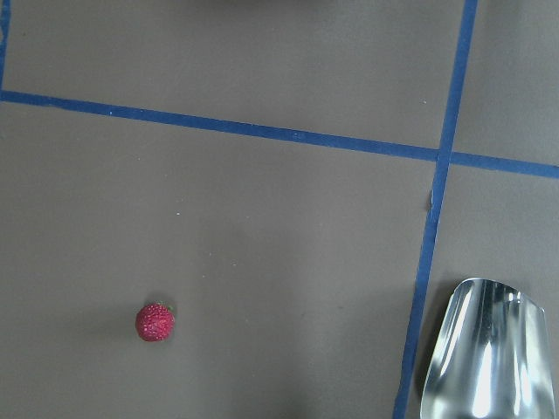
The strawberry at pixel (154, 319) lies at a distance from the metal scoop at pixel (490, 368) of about twenty-seven centimetres.
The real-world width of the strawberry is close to three centimetres.
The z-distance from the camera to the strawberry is thirty-three centimetres.
